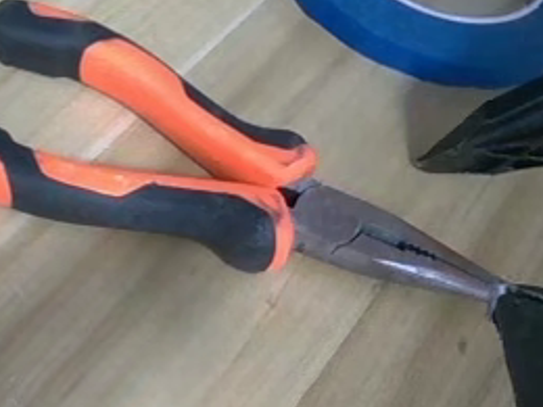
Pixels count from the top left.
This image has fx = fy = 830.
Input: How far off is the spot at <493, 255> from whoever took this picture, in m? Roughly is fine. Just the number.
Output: 0.23
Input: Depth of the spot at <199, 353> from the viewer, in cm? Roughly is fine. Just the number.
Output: 19
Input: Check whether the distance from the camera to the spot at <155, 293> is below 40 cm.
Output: Yes
